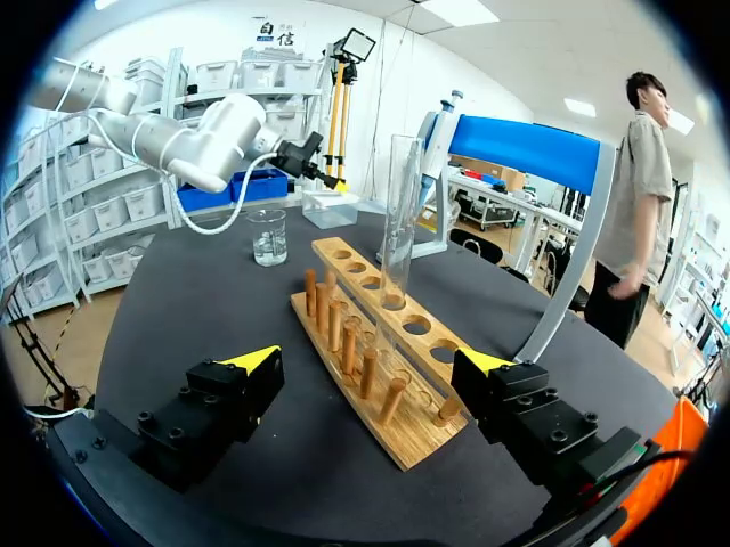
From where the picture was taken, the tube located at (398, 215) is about 6.0 in away.
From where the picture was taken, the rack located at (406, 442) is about 5.8 in away.
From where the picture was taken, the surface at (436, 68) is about 91.1 in away.
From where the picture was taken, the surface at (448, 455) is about 5.7 in away.
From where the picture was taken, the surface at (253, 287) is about 12.9 in away.
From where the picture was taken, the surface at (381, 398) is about 7.3 in away.
